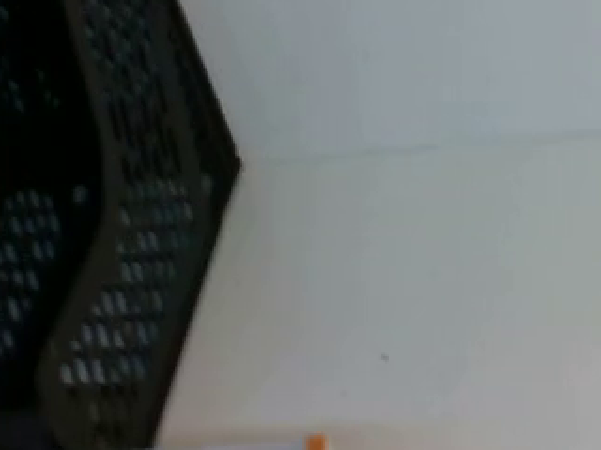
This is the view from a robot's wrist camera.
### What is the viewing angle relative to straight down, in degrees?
49

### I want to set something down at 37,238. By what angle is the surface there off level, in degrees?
1

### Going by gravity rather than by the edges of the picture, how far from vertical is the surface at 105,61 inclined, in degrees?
2

